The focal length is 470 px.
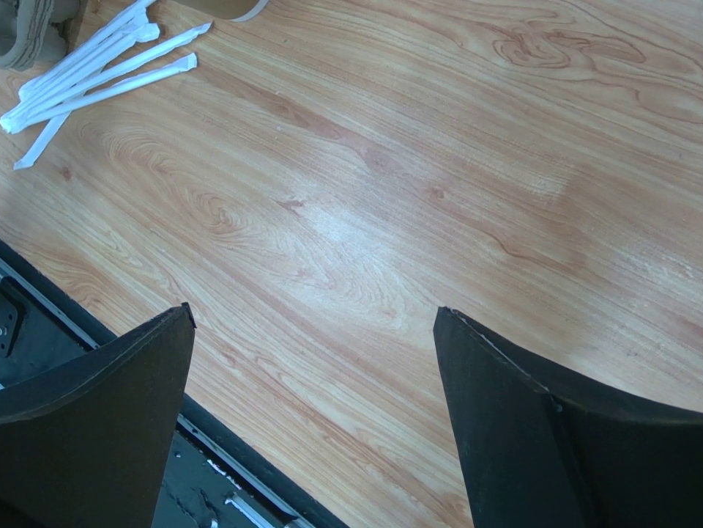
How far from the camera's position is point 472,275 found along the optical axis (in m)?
0.32

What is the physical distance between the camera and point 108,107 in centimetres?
42.7

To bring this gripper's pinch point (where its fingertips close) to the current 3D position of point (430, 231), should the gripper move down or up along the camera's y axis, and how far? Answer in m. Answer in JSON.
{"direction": "up", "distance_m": 0.039}

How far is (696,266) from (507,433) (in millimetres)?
247

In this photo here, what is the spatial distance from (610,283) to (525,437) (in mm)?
242

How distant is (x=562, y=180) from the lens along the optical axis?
0.974 ft

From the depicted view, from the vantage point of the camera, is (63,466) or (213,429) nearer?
(63,466)

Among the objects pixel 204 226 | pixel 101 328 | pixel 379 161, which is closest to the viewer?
pixel 379 161

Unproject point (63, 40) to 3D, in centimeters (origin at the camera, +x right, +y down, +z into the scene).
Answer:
(-27.8, -21.6, 43.0)

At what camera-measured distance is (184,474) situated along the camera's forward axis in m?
0.43

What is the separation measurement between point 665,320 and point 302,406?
0.25 metres

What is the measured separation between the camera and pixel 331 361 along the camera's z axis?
36.6 centimetres

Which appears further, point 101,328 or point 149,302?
point 101,328

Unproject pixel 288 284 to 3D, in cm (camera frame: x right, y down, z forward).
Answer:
(-5.1, 1.7, 37.4)

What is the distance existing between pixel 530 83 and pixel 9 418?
1.028 ft

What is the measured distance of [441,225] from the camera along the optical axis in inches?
12.83

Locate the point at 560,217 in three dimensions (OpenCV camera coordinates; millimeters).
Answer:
(127, -29, 299)

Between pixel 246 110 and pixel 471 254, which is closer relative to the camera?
pixel 471 254

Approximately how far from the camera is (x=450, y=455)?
33.9 cm

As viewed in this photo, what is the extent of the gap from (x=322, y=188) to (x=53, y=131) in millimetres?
308

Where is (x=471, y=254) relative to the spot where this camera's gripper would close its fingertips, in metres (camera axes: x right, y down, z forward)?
(0.092, -0.023, 0.172)

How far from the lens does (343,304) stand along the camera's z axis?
35.8 centimetres

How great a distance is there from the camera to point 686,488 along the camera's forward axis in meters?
0.06

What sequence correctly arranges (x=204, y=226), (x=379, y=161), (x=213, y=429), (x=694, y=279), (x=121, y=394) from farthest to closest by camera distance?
(x=213, y=429)
(x=204, y=226)
(x=379, y=161)
(x=694, y=279)
(x=121, y=394)

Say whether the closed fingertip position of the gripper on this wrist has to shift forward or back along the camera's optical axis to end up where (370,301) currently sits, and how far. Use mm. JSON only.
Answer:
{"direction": "forward", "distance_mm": 201}

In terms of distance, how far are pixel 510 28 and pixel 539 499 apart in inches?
11.52

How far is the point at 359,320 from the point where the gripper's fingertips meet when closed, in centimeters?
20.8
